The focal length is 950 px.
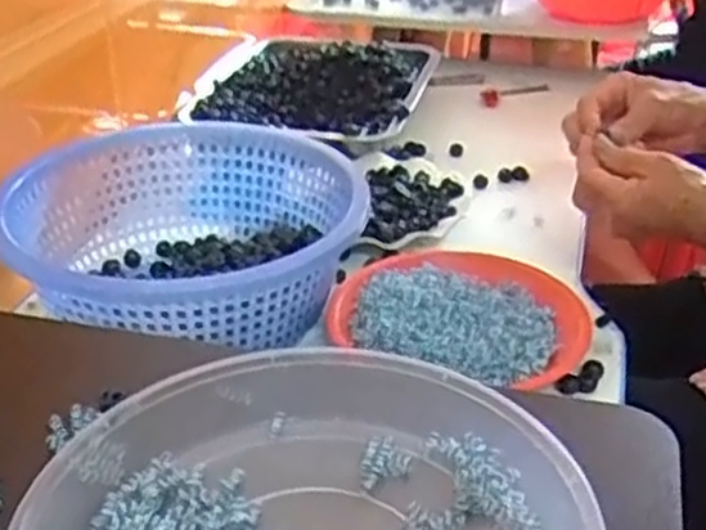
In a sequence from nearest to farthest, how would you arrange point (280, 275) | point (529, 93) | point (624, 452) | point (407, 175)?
point (624, 452), point (280, 275), point (407, 175), point (529, 93)

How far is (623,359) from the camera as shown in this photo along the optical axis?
72.7 centimetres

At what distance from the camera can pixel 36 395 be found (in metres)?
0.56

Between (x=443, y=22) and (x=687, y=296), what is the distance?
1.802 feet

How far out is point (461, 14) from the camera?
1.35 meters

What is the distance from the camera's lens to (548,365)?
0.69 metres

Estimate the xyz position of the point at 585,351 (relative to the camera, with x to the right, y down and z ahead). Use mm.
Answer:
(176, 66, 714)

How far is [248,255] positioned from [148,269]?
0.12 meters

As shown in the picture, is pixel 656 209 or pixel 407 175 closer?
pixel 656 209

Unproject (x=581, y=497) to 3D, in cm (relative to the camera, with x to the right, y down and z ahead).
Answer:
(9.7, 9.9, 40.1)

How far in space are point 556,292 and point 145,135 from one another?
0.38 m

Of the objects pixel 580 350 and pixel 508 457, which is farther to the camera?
pixel 580 350

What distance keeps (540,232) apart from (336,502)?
517mm

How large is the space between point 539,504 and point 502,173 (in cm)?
62.2

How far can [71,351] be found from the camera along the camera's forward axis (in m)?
0.56

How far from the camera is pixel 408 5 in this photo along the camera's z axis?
1.41 meters

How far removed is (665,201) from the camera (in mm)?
715

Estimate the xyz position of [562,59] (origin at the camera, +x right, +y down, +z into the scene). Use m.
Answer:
(0.300, -0.293, 1.350)

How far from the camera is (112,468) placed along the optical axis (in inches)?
18.36

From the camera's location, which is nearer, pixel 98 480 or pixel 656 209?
pixel 98 480

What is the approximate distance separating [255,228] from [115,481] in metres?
0.43

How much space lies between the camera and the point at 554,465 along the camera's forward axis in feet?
1.38

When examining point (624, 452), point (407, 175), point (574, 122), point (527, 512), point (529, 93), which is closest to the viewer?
point (527, 512)
